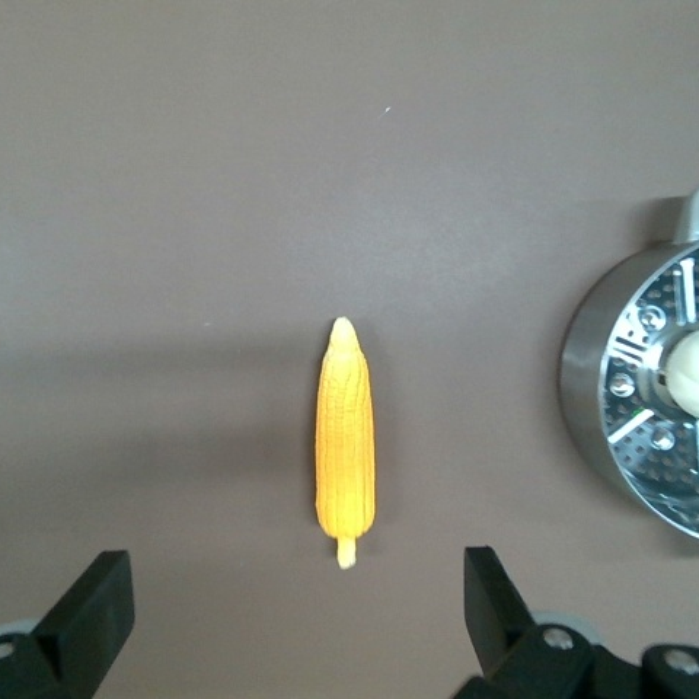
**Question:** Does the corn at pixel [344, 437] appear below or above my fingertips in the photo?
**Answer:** above

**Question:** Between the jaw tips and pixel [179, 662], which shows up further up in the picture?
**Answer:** the jaw tips

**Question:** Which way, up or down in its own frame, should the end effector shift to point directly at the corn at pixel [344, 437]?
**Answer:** down

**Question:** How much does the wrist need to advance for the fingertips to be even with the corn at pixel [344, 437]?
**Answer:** roughly 28.2 cm

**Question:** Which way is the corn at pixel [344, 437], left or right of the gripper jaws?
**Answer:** right

